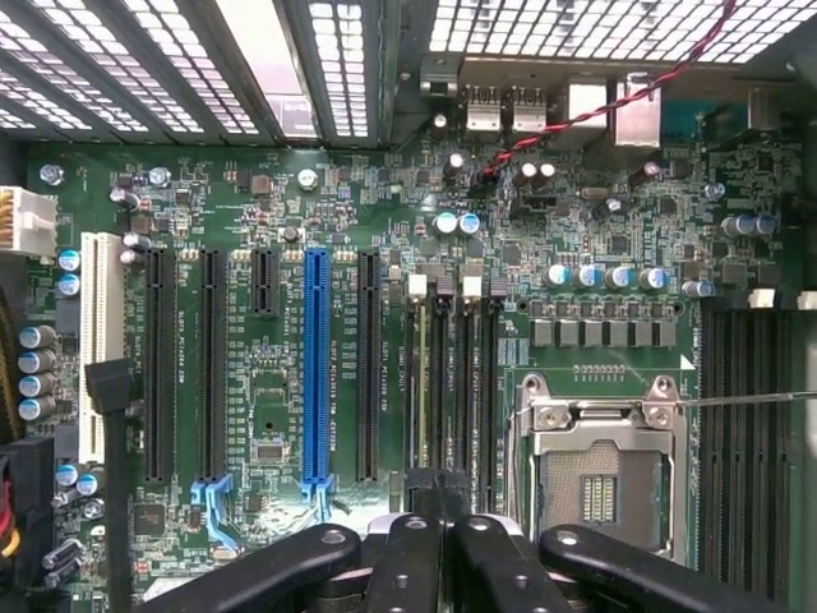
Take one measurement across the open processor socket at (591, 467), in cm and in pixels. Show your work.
Physical size ≈ 7.5 cm
Edge pixels: (510, 466), (686, 469)
Size in the image = √((686 - 510)² + (469 - 466)²) = 176 px
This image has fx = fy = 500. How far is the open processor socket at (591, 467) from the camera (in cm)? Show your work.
Distance = focal length · physical size / size in the image = 500 · 7.5 / 176 = 21.3 cm
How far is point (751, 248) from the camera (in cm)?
21.3
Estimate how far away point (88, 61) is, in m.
0.135
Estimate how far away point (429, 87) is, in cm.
18.0
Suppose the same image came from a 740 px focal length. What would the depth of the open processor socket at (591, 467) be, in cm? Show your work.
Distance = focal length · physical size / size in the image = 740 · 7.5 / 176 = 31.5 cm
